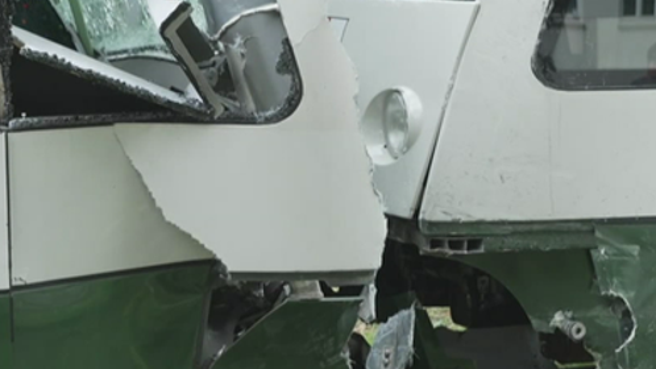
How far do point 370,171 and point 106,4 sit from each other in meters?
0.77

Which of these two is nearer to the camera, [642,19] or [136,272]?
[136,272]

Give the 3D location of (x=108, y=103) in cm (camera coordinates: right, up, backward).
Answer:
(-49, 18, -343)

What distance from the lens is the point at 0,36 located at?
3291 mm

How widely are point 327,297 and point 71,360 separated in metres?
0.69

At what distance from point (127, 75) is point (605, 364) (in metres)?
1.69

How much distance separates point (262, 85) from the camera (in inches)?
136

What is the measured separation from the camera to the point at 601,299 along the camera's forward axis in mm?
4256

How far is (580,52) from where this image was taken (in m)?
4.16

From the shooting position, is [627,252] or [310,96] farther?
[627,252]

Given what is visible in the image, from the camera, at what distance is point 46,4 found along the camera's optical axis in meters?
3.52

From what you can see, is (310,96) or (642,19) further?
(642,19)

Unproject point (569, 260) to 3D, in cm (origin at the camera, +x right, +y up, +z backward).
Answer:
(68, -21, -428)

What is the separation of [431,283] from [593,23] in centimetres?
122

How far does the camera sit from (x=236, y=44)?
136 inches

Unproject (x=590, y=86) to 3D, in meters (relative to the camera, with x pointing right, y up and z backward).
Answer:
(0.71, 0.27, -4.14)

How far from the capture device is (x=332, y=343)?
3826 mm

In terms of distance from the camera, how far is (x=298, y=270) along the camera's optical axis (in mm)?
3492

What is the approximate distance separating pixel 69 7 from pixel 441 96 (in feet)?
3.34

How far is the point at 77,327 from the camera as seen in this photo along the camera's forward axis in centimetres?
341

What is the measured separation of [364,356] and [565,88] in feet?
3.71
